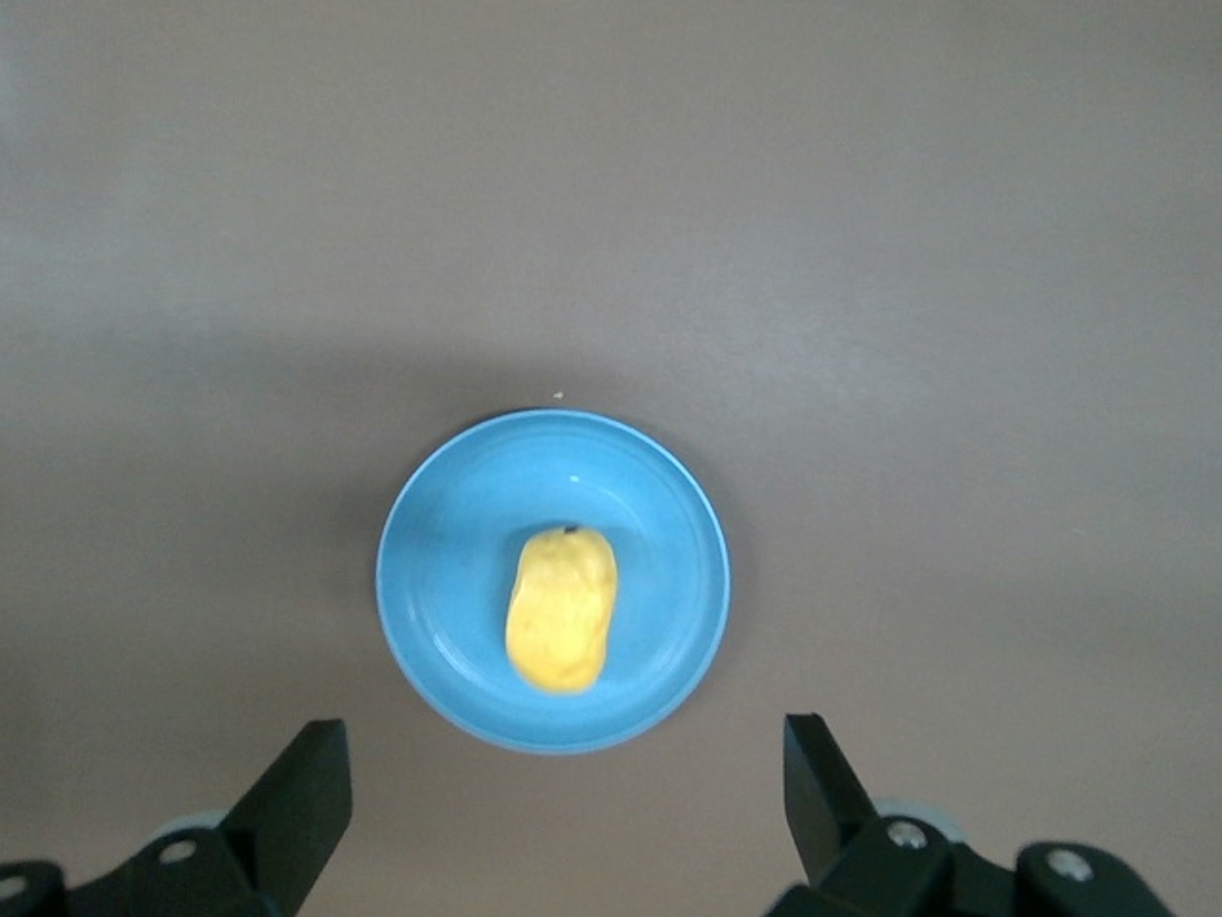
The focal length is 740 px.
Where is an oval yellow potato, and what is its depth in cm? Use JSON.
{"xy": [560, 608], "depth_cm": 37.6}
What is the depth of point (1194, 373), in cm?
40.6
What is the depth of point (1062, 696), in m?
0.430
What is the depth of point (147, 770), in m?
0.446
